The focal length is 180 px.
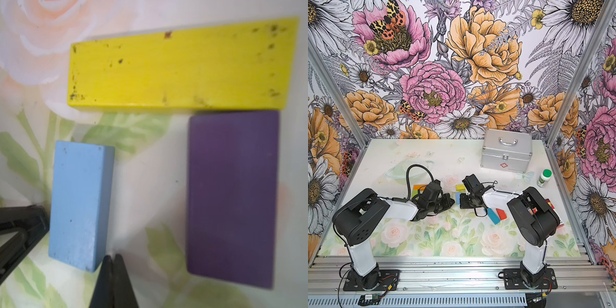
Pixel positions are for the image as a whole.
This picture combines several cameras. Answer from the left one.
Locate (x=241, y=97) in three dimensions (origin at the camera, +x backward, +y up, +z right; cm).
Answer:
(-7.5, 1.9, 3.1)

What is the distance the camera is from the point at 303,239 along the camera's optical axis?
0.287 feet

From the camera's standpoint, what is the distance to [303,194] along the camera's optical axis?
0.286 ft

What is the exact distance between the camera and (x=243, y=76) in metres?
0.075

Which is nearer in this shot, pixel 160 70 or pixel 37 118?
pixel 160 70

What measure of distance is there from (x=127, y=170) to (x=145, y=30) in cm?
6.8

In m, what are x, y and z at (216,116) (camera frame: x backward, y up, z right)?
(-0.076, 0.013, 0.022)

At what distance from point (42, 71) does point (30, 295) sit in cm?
14.2

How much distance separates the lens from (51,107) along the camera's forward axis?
0.098 m

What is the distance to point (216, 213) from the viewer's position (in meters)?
0.076

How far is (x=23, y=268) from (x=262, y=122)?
0.513 feet

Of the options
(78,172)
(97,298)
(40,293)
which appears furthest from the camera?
(40,293)

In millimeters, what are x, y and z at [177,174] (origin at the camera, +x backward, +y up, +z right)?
(-91, -10, 11)

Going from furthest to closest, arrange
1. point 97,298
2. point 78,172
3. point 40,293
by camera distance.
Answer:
point 40,293 → point 78,172 → point 97,298

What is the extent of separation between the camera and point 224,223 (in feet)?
0.249

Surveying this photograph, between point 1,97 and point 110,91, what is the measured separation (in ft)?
0.294

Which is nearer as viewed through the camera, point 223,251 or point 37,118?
point 223,251

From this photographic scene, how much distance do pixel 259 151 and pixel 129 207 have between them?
6.1cm

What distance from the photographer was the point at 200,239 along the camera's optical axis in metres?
0.077

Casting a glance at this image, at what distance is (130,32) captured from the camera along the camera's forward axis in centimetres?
9.3

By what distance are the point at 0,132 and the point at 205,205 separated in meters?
0.135

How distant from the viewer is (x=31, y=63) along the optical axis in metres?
0.099

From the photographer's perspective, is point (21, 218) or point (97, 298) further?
point (21, 218)
